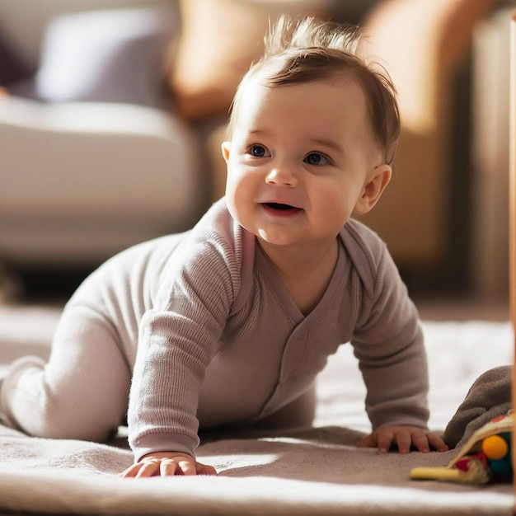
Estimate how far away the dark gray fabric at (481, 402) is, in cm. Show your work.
Endpoints: (443, 436), (512, 384)
Actual span ~ 6.5 cm
Apparent span = sqrt((512 - 443)**2 + (436 - 384)**2) = 86 px
Focal length ~ 1920 px
Distance from the camera = focal length * actual span / apparent span = 1920 * 6.5 / 86 = 145.1 cm
